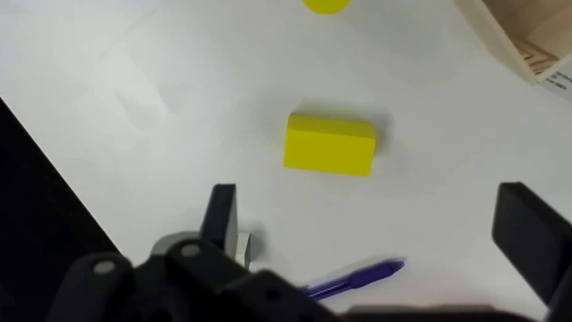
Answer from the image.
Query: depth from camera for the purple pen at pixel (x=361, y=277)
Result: 15.2 in.
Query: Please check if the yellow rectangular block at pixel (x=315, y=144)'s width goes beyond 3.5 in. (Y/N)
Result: N.
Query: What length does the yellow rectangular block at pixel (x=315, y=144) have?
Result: 2.3 in.
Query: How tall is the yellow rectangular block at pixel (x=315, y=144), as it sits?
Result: 1.1 in.
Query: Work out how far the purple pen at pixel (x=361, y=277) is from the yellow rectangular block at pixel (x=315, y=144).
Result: 5.2 in.
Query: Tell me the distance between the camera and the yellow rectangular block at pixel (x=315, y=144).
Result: 12.6 in.
